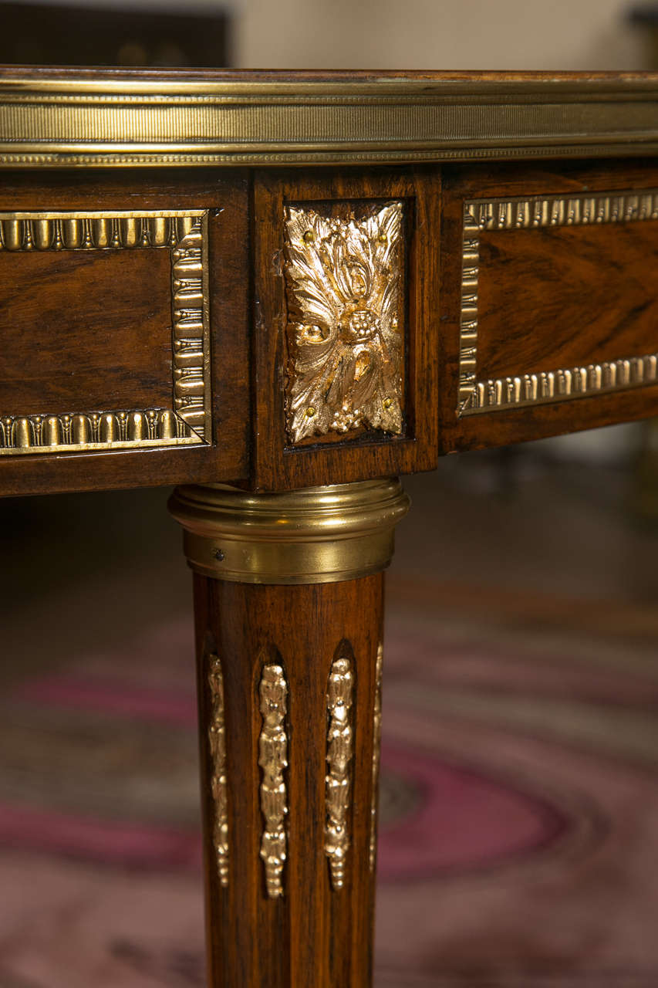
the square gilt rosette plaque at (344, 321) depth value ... 0.551 m
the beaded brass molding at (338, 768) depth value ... 0.613 m
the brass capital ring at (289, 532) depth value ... 0.586 m
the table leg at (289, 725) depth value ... 0.603 m
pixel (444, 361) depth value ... 0.575 m
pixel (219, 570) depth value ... 0.600 m
